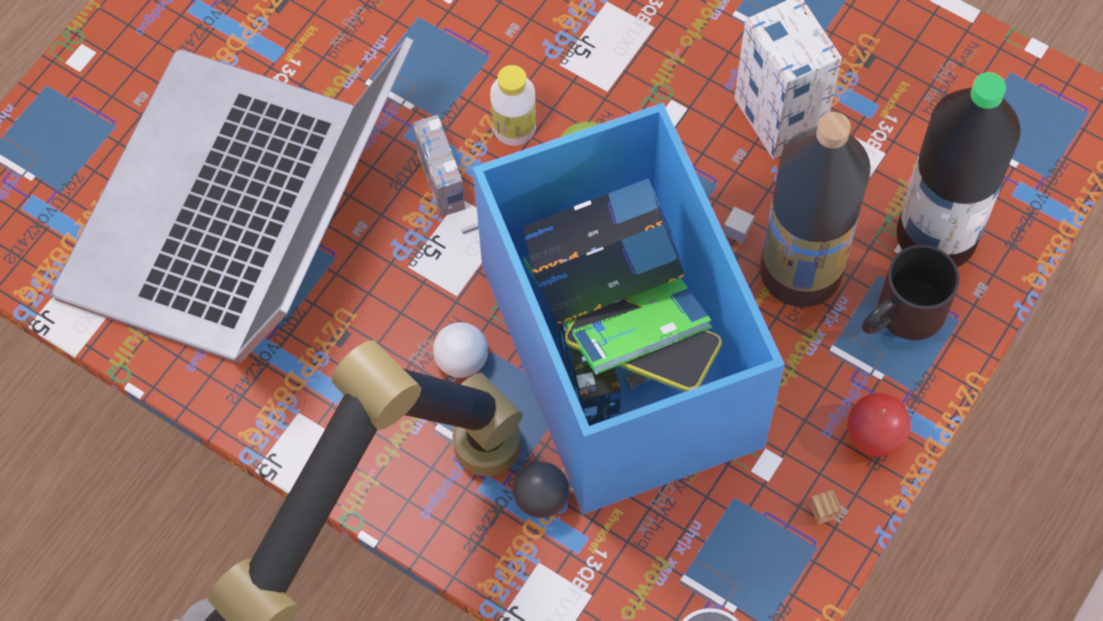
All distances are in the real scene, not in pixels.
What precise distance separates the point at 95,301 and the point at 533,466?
19.96 inches

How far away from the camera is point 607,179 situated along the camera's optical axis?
2163mm

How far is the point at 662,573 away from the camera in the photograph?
210.7cm

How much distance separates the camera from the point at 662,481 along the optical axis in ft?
7.01

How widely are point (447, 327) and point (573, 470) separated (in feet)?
0.68

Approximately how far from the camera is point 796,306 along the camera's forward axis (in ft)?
7.30

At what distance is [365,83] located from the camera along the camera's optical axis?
234.4cm

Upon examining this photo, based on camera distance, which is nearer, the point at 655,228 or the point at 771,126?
the point at 655,228

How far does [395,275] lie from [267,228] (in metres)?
0.15

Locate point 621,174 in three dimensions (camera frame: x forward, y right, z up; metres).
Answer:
(2.165, 0.072, 0.140)

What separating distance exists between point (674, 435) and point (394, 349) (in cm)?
34.9

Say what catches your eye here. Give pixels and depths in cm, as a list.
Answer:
- mug [915,294]: 222.7 cm
- cube [738,224]: 224.0 cm

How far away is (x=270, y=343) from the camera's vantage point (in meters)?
2.21

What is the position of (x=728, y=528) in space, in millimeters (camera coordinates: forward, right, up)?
(2126, 179, -220)

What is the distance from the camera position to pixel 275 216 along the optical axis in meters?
2.26

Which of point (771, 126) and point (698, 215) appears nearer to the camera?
point (698, 215)

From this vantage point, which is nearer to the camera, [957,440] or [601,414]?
[601,414]

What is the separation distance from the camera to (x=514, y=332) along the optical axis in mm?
2169
